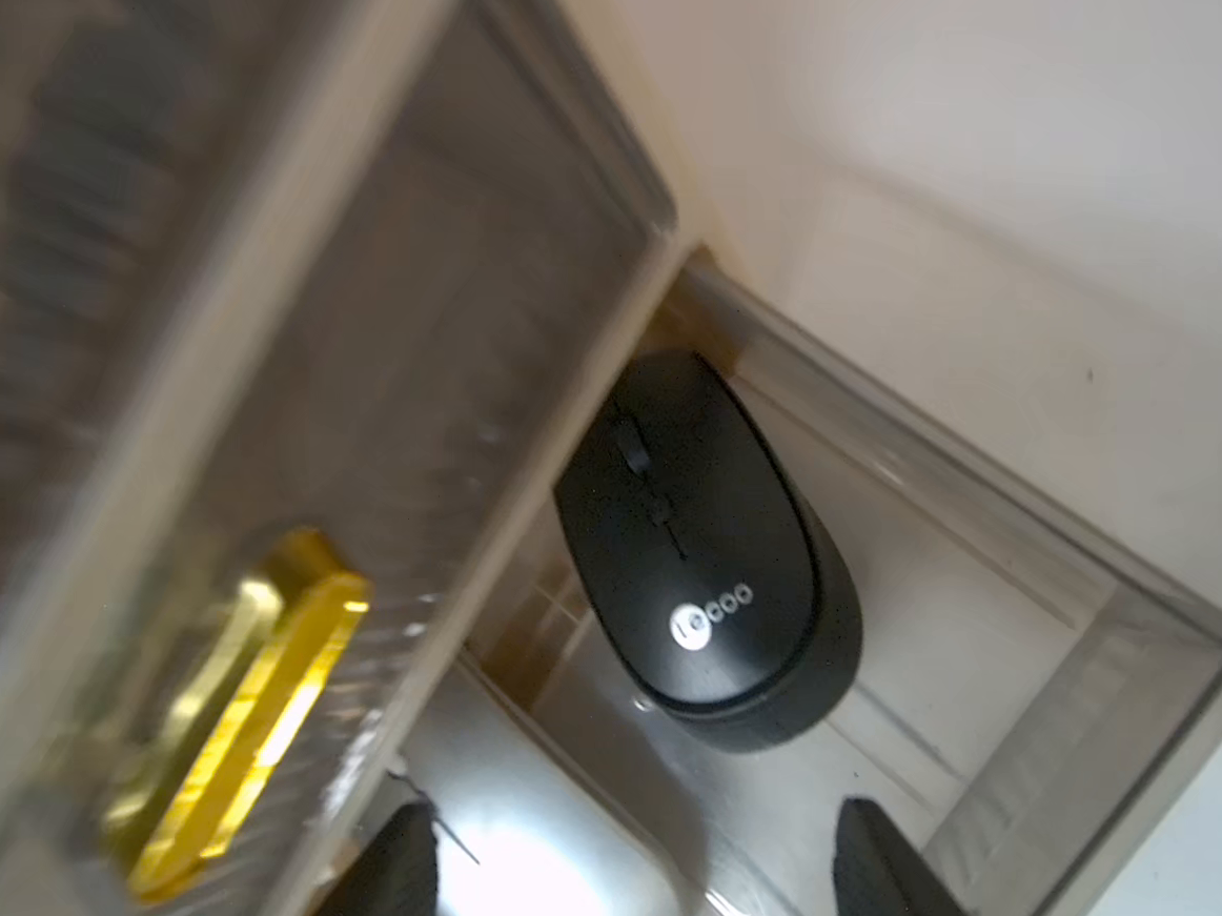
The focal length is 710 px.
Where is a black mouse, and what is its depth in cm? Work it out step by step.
Position in the image: (720, 588)
Edge pixels: (601, 623), (799, 493)
Apparent size = √((799 − 601)² + (623 − 493)²) = 237 px
Actual size ≈ 5.4 cm
Depth = focal length × actual size ÷ apparent size = 710 × 5.4 ÷ 237 = 16.2 cm
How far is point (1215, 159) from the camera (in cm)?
18.0
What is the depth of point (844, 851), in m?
0.096
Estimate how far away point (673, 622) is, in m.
0.160
